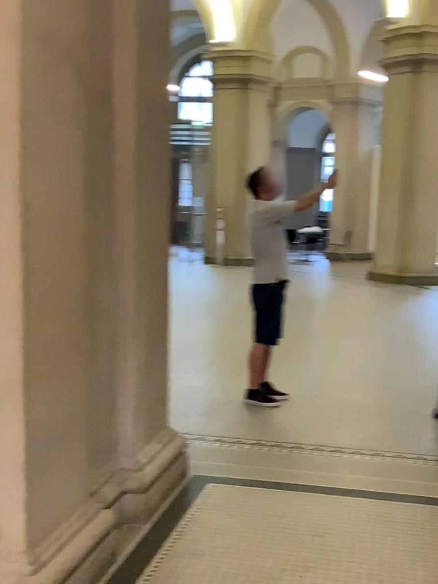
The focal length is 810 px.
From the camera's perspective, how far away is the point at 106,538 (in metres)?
3.29

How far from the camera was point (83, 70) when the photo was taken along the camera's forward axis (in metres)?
3.27

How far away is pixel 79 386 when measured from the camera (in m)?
3.21

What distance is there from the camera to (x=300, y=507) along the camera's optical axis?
393 cm

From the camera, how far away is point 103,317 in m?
3.54

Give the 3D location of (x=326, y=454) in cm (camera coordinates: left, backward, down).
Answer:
(-64, -470, 96)

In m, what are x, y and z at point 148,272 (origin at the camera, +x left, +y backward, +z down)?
(0.34, -3.97, -0.09)

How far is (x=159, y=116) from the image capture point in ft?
12.8

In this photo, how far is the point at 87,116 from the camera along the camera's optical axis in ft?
10.9

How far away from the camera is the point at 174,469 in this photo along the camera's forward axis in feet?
13.5

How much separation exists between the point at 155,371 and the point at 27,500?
152 cm

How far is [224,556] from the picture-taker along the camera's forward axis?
3.37 meters

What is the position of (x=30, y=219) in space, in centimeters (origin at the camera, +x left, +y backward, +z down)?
(61, -268, -24)
